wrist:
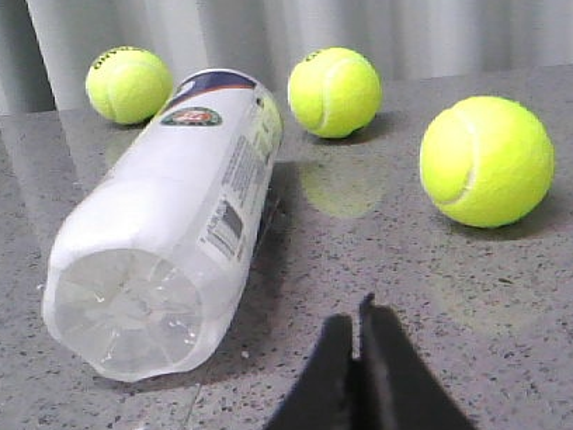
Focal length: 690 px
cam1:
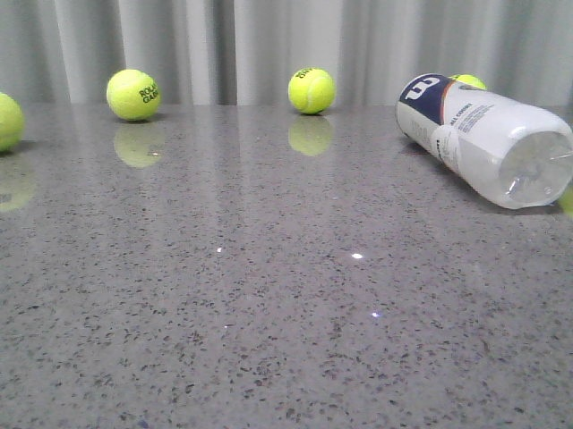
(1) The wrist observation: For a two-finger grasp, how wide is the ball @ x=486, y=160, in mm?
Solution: 67 millimetres.
